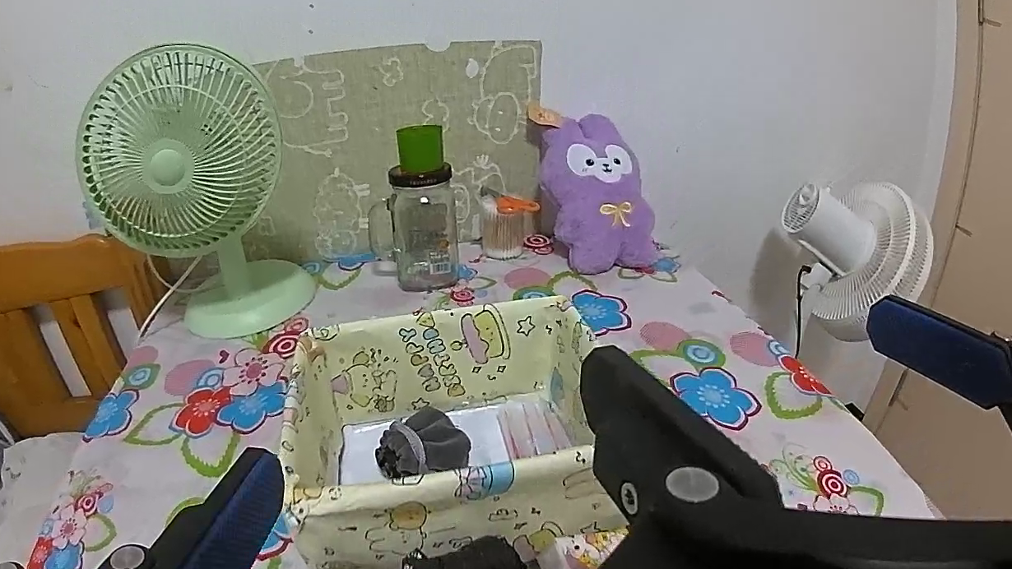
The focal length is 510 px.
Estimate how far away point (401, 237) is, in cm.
55.4
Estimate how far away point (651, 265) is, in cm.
62.6
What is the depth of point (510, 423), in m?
0.368
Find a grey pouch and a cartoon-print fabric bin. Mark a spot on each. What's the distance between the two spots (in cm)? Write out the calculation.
Grey pouch: pixel (426, 442), depth ≈ 31.6 cm
Cartoon-print fabric bin: pixel (458, 358), depth ≈ 36.4 cm
Difference in the image plane ≈ 5.4 cm
Depth difference = 36.4 - 31.6 = 4.8 cm
Straight-line distance = √(difference in the image plane² + depth difference²) = √(5.4² + 4.8²) = 7.2 cm
